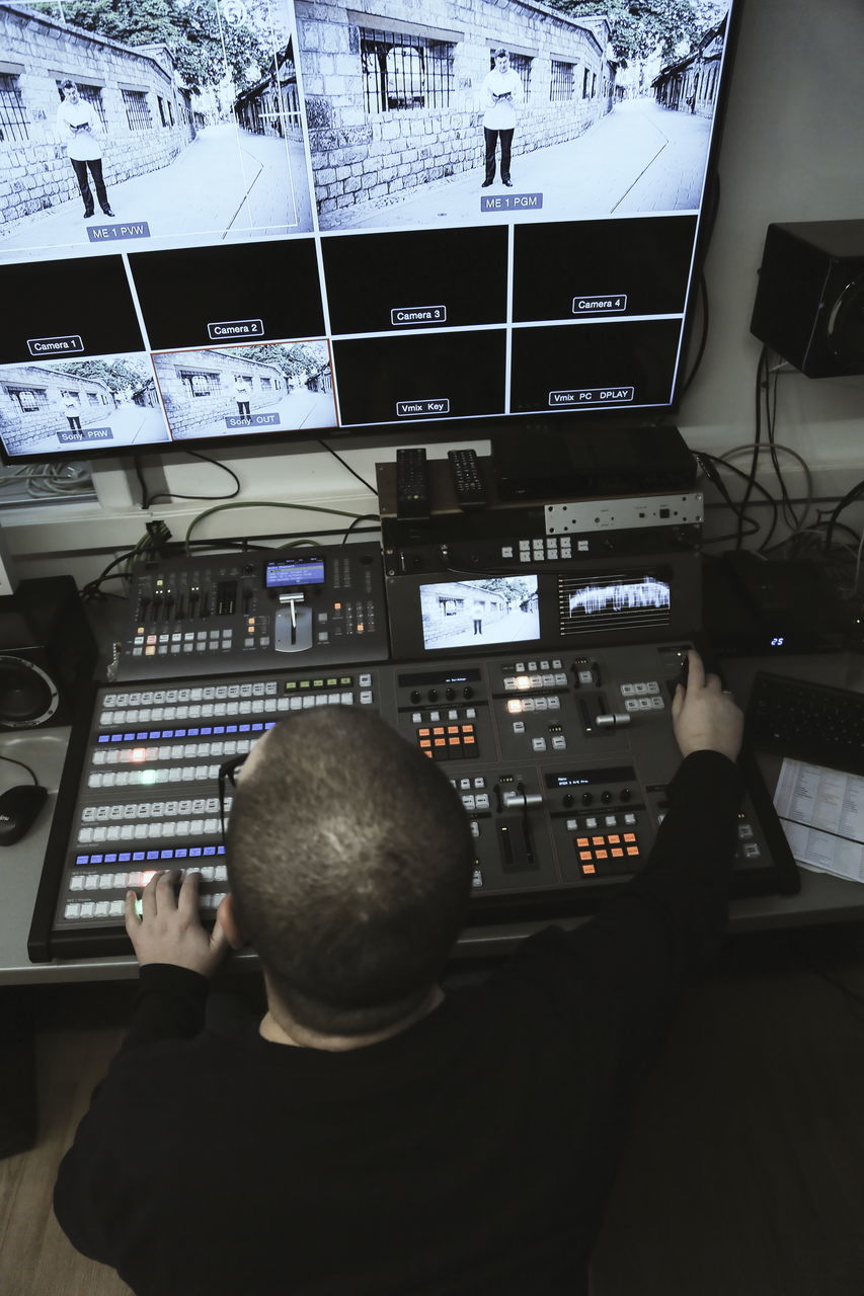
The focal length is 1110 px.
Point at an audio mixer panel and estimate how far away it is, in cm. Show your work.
Position in the image: (466, 714)
Edge pixels: (61, 802), (757, 782)
Size in the image = √((757 − 61)² + (802 − 782)²) = 696 px
Actual size ≈ 89.0 cm
Depth = focal length × actual size / size in the image = 1110 × 89.0 / 696 = 141.9 cm
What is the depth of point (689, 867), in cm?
121.3
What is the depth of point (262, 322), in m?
1.564
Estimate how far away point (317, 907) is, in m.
0.908
